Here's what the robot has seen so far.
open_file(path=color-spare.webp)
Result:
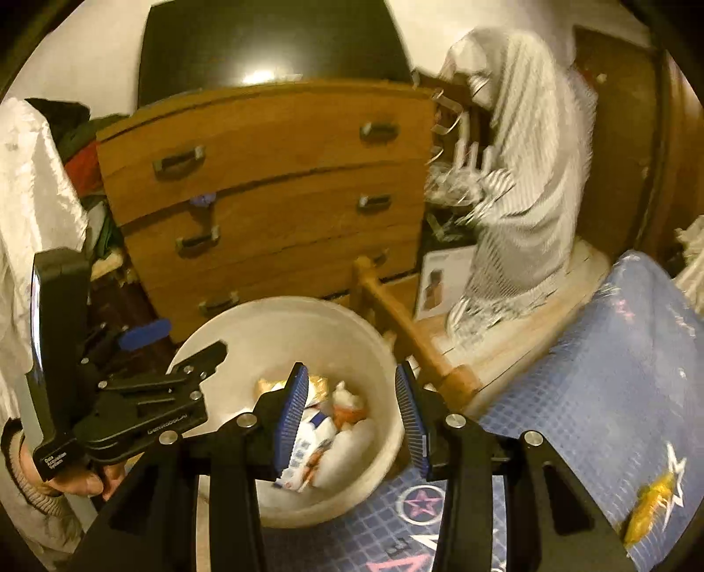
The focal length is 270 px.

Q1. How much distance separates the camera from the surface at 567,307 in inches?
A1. 43.5 in

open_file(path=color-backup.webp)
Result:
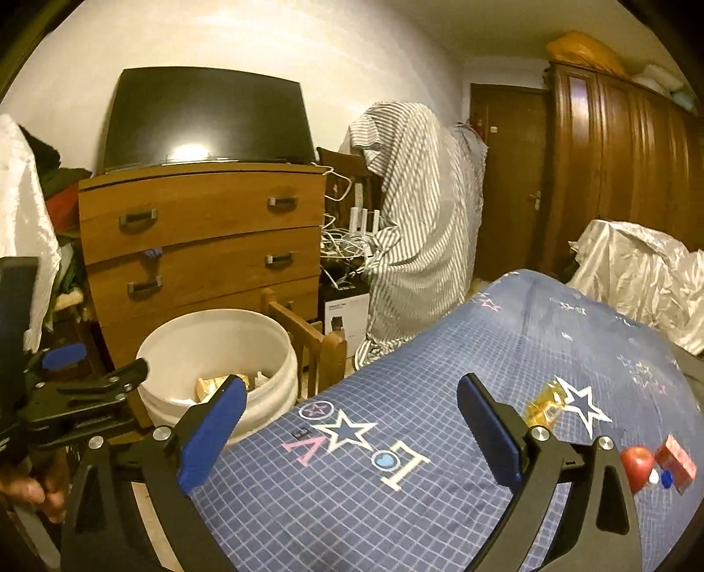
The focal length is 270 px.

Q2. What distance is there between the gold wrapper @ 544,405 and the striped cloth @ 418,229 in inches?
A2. 45.0 in

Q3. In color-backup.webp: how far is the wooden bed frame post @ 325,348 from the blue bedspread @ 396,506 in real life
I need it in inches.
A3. 10.0 in

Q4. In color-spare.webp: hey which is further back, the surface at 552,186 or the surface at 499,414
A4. the surface at 552,186

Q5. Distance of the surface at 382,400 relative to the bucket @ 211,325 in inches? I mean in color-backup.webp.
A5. 12.9 in

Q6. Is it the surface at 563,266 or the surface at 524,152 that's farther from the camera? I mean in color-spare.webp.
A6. the surface at 563,266

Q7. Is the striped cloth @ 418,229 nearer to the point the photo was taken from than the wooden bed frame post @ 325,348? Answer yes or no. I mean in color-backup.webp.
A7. no

